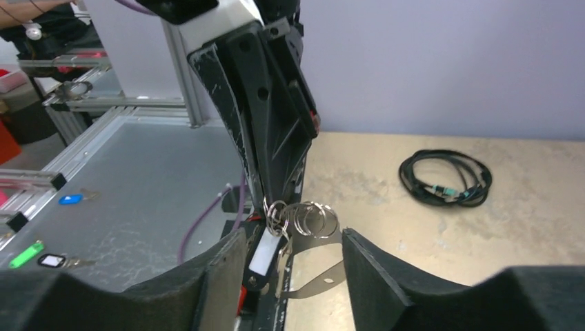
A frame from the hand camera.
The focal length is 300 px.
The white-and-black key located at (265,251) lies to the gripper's left.
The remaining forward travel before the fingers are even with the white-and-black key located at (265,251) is 0.6in.
